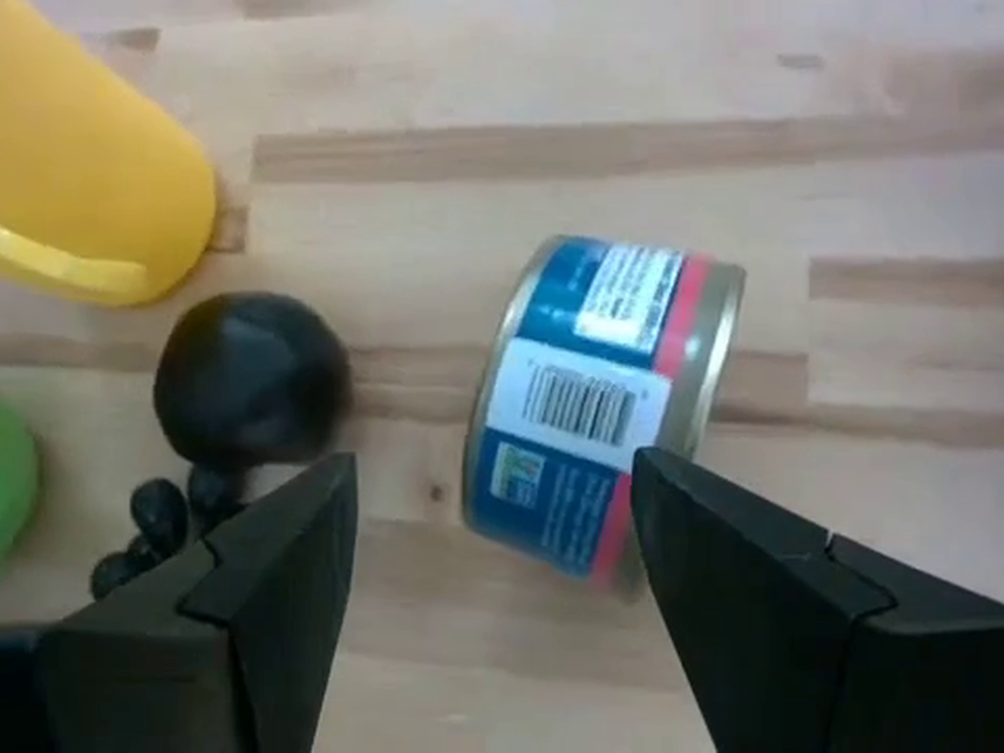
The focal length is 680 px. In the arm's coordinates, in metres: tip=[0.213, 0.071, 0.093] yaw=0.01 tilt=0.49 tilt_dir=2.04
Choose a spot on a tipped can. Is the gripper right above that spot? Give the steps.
Tipped can: pixel (601, 408)
Where the gripper would land: (530, 473)
Offset right in the image: about 0.014 m
Offset up in the image: about 0.013 m
Image right, in the arm's axes = (cos(yaw), sin(yaw)) = (cos(0.01), sin(0.01)) = (1.000, 0.010)
Image up, in the arm's axes = (-sin(yaw), cos(yaw)) = (-0.010, 1.000)
Move = offset right * image right + offset up * image up = 0.014 * (1.000, 0.010) + 0.013 * (-0.010, 1.000) = (0.014, 0.013) m
New position = tip + move = (0.213, 0.071) + (0.014, 0.013) = (0.227, 0.084) m
Length of the move = sqrt(0.014^2 + 0.013^2) = 0.019 m
Lined up (within 0.02 m)? 0.019 < 0.02, so yes
